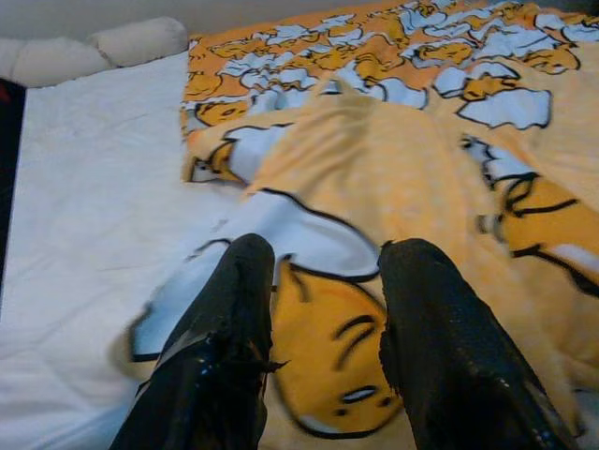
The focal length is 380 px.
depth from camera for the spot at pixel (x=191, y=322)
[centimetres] 6.9 cm.
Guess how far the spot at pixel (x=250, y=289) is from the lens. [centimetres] 7.8 cm.
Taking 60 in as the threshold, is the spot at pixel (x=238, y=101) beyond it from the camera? No.
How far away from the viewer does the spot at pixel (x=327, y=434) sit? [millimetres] 296 mm.
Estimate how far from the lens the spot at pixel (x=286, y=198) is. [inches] 14.5 in.
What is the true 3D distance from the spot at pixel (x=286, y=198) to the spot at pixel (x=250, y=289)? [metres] 0.294 m.
